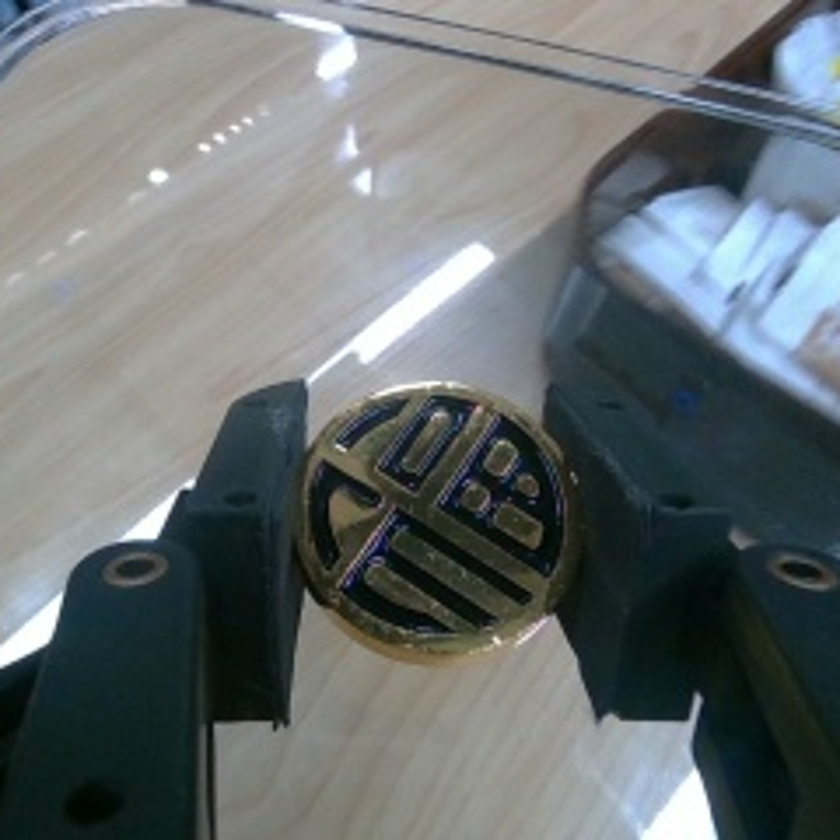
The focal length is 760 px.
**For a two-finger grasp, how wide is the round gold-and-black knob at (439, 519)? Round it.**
The real-world width of the round gold-and-black knob at (439, 519) is close to 3 cm.

